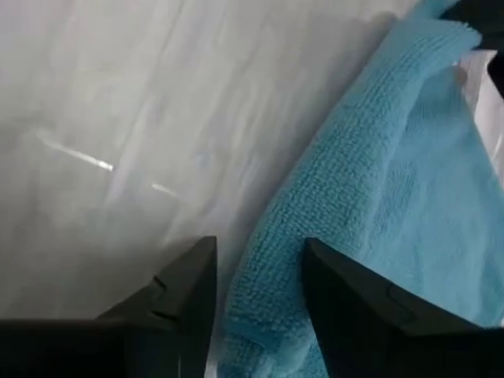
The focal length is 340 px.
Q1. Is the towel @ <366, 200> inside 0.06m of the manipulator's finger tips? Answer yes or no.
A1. yes

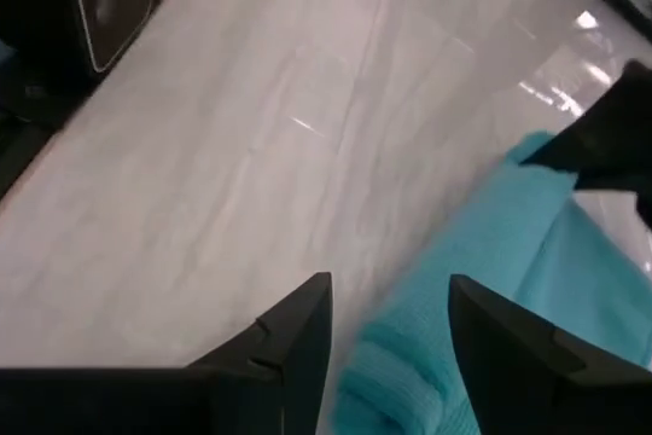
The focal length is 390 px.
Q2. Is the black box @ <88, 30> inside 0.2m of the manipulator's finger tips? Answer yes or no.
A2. yes

